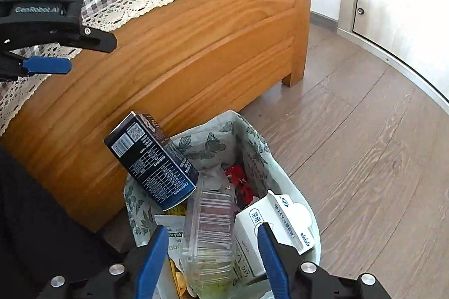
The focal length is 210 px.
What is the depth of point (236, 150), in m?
0.365
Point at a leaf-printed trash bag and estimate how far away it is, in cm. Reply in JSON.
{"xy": [239, 139], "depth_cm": 33.1}
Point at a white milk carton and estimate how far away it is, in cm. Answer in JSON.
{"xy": [250, 237], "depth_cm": 21.1}
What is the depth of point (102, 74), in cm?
22.0
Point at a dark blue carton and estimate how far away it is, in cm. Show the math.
Position in the image: (152, 161)
Endpoints: (120, 122), (186, 199)
Apparent span = √((186 − 120)² + (199 − 122)²) = 101 px
True span ≈ 13.1 cm
Distance = focal length × true span / apparent span = 210 × 13.1 / 101 = 27.2 cm
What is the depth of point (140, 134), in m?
0.248
